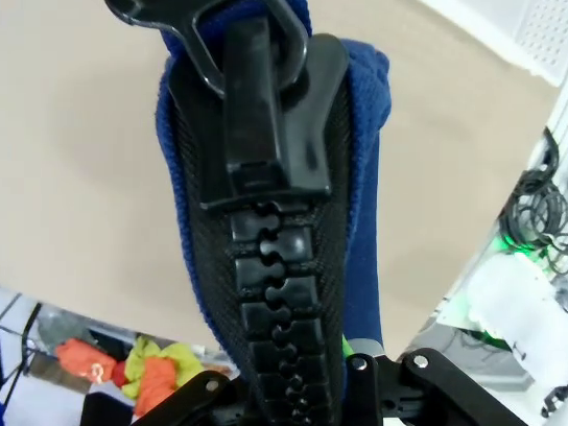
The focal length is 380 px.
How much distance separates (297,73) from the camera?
0.06 m

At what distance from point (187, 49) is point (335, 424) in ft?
0.28

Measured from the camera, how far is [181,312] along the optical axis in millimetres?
401

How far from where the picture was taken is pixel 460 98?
1.106 ft

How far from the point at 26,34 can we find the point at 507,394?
113.53 inches

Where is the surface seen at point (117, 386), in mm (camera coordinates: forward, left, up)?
(1451, 739, -775)

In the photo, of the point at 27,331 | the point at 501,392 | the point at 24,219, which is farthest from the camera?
the point at 501,392

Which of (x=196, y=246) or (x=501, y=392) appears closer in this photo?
(x=196, y=246)

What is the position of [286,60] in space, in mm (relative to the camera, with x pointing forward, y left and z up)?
(65, -1, 28)

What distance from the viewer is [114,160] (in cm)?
31.6

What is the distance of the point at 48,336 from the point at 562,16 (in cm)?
184.1

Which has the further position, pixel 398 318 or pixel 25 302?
pixel 25 302

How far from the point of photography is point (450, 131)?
13.83 inches

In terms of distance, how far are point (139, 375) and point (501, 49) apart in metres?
1.62

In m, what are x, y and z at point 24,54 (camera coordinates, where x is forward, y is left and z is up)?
(0.256, 0.227, 0.140)

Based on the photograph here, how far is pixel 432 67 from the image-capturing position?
12.56 inches

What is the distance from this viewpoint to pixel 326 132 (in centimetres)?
6.3

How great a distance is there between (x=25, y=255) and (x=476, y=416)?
1.385ft

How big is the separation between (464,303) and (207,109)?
2.302 feet

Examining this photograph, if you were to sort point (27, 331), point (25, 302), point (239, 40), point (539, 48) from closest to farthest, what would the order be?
point (239, 40)
point (539, 48)
point (27, 331)
point (25, 302)

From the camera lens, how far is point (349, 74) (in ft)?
0.23

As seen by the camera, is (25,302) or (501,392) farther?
(501,392)

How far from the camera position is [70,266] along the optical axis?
0.36 m
